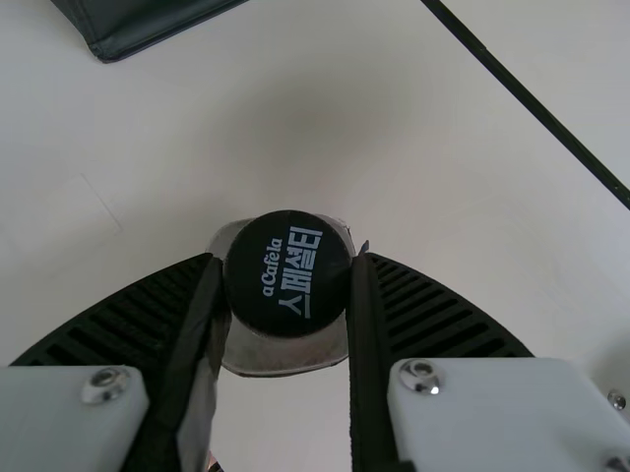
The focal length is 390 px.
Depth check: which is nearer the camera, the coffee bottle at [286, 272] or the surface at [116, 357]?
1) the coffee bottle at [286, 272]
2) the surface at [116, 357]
2
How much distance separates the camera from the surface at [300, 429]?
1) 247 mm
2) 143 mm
1
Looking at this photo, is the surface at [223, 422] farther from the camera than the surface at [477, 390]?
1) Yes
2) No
1
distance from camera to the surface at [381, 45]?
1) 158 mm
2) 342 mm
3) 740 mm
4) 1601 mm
2
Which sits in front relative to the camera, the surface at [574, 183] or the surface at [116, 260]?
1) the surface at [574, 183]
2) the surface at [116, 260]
2
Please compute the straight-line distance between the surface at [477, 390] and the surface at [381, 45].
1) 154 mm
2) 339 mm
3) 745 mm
2
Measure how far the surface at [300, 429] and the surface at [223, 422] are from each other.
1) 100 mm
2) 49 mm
2
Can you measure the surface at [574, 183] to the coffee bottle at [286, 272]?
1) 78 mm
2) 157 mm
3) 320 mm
3
